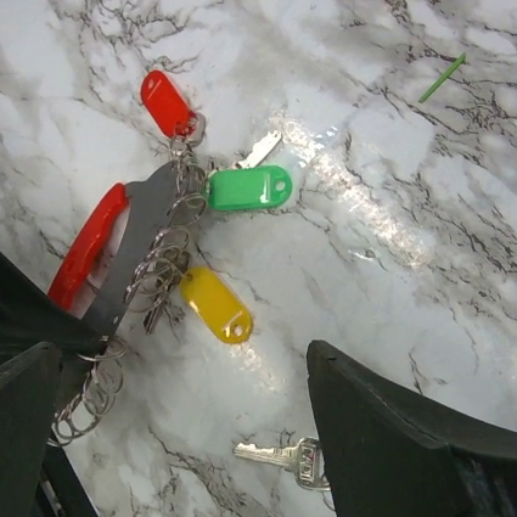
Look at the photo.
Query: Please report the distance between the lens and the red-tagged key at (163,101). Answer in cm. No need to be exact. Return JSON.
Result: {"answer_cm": 28}
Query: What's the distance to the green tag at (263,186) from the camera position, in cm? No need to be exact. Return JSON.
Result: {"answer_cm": 25}
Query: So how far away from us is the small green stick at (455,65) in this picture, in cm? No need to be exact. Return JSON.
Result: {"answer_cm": 22}
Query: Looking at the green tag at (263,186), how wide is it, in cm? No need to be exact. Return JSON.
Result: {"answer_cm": 2}
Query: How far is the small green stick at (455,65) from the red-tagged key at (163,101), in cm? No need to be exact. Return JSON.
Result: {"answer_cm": 15}
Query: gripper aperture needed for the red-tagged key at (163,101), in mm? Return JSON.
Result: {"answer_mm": 22}
